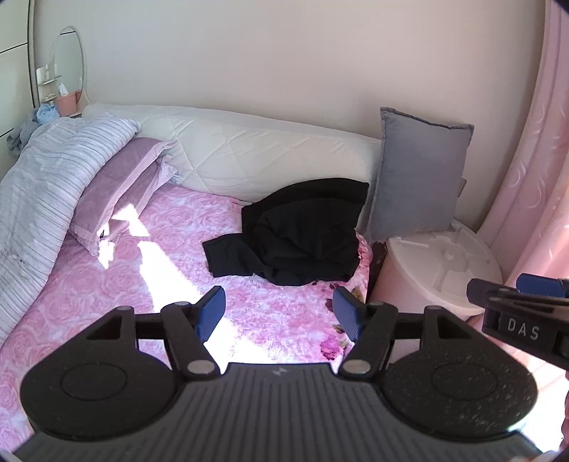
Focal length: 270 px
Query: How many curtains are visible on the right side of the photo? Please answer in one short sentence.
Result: There is one curtain visible on the right side.
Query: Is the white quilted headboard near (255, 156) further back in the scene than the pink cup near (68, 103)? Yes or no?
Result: no
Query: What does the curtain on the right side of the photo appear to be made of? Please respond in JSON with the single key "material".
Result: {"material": "fabric"}
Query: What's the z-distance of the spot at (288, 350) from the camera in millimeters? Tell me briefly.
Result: Around 529 mm.
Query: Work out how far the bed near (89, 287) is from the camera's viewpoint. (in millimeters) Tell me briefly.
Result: Close to 597 mm.
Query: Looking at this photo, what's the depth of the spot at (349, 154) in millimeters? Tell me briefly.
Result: It's roughly 778 mm from the lens.
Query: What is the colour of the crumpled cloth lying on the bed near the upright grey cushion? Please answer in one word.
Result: Black
